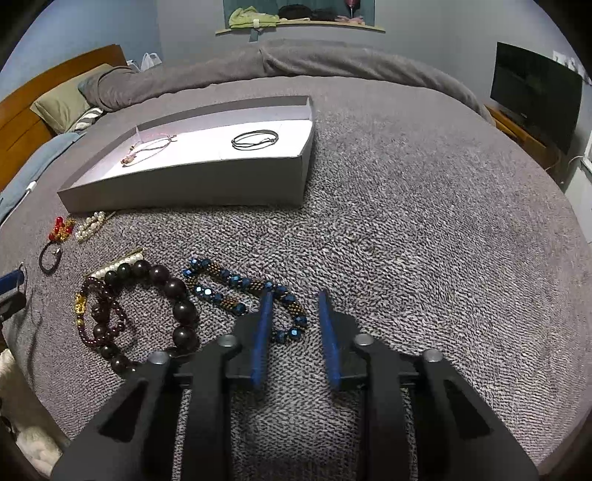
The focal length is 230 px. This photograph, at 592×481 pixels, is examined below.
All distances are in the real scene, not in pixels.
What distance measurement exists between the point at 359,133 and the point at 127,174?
23.3 centimetres

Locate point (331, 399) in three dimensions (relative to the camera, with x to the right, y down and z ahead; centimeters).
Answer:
(1.8, 7.5, 9.0)

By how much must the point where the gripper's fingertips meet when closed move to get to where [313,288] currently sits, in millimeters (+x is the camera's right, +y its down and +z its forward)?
(10, -12, -8)

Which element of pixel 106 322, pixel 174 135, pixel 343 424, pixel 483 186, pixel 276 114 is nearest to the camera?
pixel 343 424

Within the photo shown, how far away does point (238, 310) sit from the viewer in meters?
0.116

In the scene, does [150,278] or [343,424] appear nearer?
[343,424]

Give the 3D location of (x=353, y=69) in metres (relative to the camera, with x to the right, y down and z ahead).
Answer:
(0.188, -0.545, 0.543)

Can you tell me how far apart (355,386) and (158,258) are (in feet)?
0.443

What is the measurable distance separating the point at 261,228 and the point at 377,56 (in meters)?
0.760

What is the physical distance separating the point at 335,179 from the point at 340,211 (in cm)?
3.5

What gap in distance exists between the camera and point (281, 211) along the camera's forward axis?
0.486ft

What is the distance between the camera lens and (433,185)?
157 millimetres

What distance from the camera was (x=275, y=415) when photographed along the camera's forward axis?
8.6 cm

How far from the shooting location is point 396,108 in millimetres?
322

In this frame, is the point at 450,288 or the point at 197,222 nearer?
the point at 450,288

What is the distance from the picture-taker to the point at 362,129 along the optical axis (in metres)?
0.239

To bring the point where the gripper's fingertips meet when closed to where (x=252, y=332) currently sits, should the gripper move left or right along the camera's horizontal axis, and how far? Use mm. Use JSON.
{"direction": "left", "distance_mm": 17}

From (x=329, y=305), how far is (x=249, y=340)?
45 mm

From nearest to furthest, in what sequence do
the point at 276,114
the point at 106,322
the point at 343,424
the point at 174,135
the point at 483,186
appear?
1. the point at 343,424
2. the point at 106,322
3. the point at 483,186
4. the point at 276,114
5. the point at 174,135

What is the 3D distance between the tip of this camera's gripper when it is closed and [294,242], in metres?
0.037

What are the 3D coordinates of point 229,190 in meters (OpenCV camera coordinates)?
(-0.042, -0.034, 0.142)

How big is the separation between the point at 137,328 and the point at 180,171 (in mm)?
106

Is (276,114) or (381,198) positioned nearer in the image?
(381,198)

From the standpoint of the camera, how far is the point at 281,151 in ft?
0.675

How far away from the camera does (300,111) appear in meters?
0.261

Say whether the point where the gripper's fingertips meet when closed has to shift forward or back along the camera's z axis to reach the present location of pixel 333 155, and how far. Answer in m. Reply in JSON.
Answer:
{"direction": "forward", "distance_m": 0.065}

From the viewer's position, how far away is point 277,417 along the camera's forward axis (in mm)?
85
